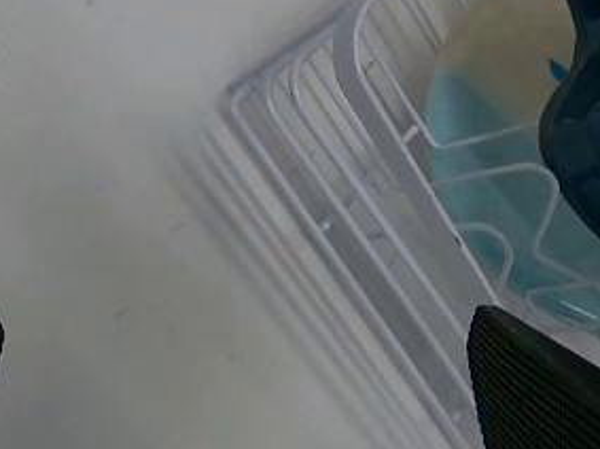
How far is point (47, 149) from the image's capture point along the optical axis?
0.292 m

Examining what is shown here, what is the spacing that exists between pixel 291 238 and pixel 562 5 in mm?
139

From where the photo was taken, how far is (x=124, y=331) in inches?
12.04

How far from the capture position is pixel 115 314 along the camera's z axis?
0.997ft

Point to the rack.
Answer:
(372, 111)

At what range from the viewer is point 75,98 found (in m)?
0.299

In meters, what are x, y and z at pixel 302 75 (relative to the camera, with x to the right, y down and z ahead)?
(0.001, -0.064, 0.357)

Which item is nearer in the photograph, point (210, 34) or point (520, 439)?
point (520, 439)

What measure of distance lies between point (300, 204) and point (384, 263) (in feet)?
0.173

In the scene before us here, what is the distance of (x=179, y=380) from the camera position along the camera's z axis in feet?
1.043

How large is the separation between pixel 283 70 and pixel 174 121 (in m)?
0.057

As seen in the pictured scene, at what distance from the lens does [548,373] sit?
0.111 metres

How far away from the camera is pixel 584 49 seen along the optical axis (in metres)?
0.244

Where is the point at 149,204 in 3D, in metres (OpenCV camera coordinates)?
(-0.057, -0.008, 0.314)

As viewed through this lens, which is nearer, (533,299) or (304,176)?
(304,176)

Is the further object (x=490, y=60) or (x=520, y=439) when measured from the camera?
(x=490, y=60)

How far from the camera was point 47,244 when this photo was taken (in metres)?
0.291

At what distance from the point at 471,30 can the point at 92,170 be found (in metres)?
0.157
